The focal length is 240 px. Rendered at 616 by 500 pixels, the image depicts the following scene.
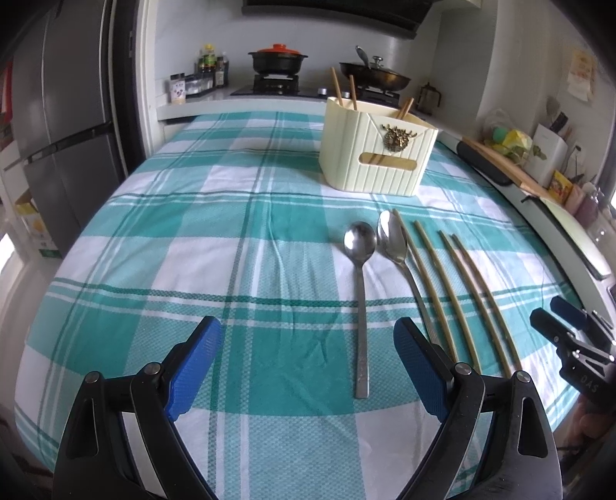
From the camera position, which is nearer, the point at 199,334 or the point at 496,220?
the point at 199,334

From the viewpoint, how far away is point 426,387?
0.239 feet

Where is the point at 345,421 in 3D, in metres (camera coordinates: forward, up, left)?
(0.132, -0.114, -0.027)

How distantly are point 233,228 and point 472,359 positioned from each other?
0.286 metres

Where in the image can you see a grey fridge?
[65,115]

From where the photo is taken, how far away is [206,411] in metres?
0.125

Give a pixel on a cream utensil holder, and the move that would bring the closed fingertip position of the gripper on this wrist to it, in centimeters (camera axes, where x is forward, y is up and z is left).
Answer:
(377, 154), offset (17.4, 17.7, -10.1)

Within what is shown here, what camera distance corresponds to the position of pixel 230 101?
612 mm

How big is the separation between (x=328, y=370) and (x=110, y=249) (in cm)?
27.4

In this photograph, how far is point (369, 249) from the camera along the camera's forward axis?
0.245 metres

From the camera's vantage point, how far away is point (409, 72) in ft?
3.133

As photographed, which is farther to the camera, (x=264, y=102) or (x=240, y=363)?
(x=264, y=102)

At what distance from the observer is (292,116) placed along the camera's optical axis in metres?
0.634

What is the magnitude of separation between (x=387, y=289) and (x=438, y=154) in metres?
0.598

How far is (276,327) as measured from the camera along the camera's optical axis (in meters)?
0.182

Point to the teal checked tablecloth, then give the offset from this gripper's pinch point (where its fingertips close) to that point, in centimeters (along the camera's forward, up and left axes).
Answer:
(192, 250), offset (9.9, 4.0, 11.8)

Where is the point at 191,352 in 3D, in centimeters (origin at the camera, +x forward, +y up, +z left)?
(8.0, -3.8, 4.5)

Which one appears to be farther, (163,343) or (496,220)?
(496,220)

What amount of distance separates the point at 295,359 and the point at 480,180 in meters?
0.677

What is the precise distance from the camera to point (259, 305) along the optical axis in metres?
0.194

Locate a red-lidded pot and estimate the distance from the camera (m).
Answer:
[277,57], 0.681 m
